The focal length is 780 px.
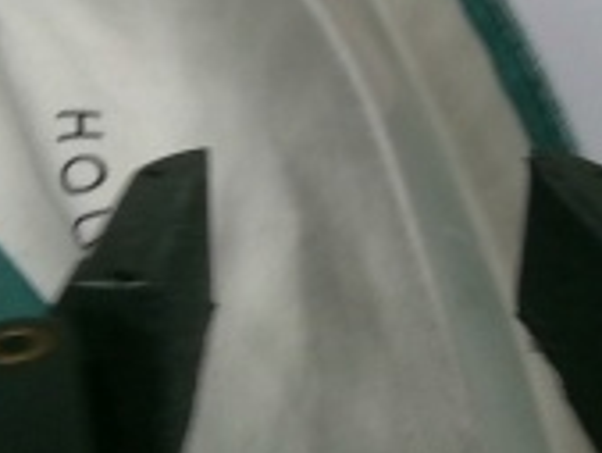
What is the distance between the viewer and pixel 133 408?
0.074 metres

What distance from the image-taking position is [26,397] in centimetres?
6.2

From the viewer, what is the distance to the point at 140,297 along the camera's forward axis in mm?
73

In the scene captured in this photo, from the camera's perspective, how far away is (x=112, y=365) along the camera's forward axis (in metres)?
0.073

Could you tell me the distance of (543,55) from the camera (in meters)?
0.318
